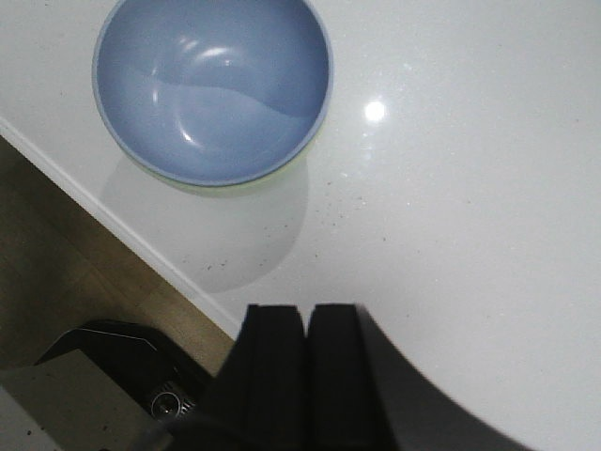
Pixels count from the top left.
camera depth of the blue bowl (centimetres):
31.7
